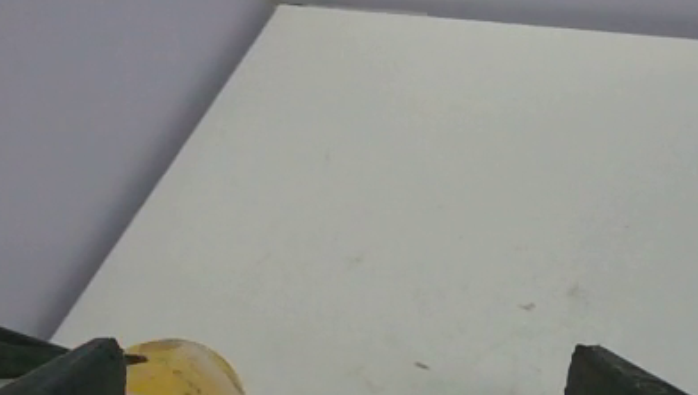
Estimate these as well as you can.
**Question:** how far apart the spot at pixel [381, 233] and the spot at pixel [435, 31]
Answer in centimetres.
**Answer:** ~24.6 cm

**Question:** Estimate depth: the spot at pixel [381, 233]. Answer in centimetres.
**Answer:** ~68.0 cm

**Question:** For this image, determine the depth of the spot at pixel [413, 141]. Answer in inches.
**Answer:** ~28.7 in

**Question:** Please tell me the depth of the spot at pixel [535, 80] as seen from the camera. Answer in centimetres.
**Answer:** ~71.1 cm

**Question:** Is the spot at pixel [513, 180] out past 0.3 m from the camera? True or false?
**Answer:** True

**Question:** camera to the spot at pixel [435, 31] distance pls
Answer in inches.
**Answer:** ~31.7 in

